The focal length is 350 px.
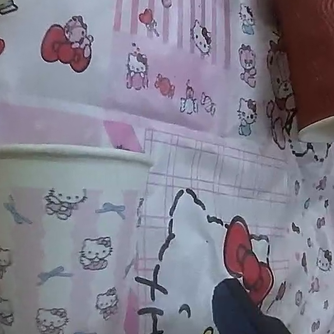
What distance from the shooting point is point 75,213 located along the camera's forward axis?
0.317ft

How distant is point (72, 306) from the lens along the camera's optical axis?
0.324 ft

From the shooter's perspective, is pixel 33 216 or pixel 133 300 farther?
pixel 133 300

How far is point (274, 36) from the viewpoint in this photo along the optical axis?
24.3 centimetres

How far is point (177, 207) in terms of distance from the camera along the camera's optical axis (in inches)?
7.58

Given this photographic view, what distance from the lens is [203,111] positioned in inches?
8.16

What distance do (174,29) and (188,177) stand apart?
9.0 cm

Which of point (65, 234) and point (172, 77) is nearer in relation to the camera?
point (65, 234)

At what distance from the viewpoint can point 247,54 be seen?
22.8cm

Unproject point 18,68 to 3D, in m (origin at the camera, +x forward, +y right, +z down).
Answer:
(0.153, -0.070, -0.050)

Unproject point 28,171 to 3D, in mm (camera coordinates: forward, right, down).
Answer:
(92, -39, 1)

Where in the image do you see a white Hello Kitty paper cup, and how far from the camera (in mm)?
[61,253], 96 mm

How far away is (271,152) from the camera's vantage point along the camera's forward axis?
23.6 cm

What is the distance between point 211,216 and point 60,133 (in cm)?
9.9

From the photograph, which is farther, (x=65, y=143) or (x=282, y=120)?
(x=282, y=120)

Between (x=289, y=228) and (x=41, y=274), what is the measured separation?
0.194 meters

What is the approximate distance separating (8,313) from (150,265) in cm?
9.0

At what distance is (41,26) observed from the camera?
6.25 inches
